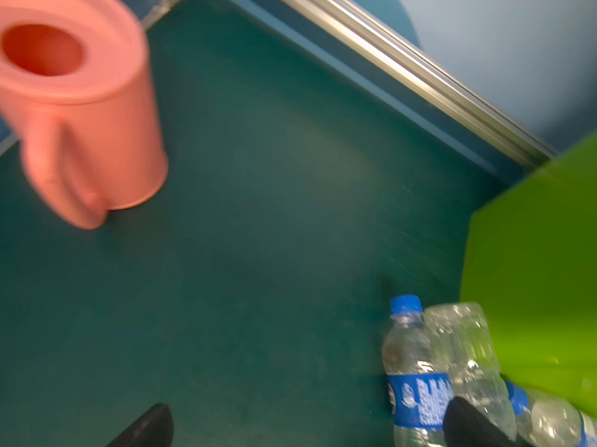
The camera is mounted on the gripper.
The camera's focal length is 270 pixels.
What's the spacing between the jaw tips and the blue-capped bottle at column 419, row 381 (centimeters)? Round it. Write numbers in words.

Nineteen centimetres

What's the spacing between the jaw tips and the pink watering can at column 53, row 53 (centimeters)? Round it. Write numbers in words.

Twenty-four centimetres

